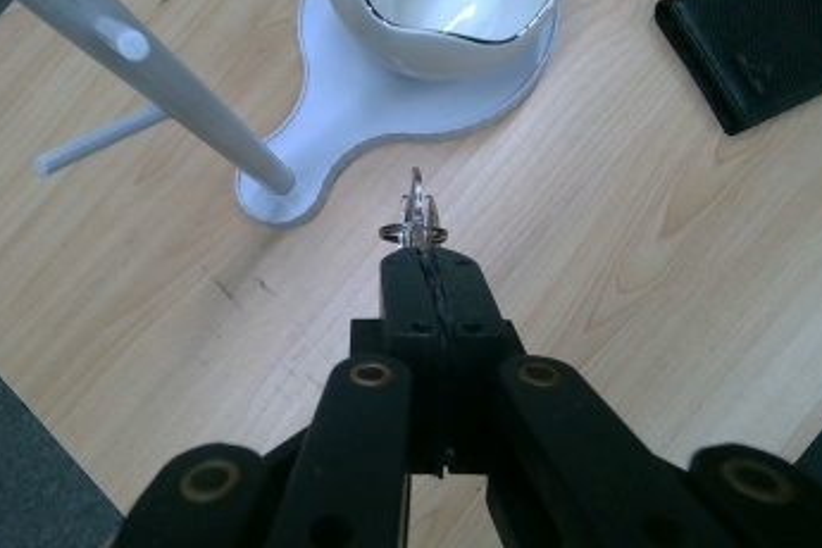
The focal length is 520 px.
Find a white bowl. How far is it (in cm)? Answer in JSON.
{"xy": [444, 17], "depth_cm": 33.1}
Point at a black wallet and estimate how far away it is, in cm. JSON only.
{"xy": [770, 34], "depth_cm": 30.1}
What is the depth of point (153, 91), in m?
0.19
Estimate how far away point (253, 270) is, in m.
0.34
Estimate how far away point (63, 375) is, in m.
0.34
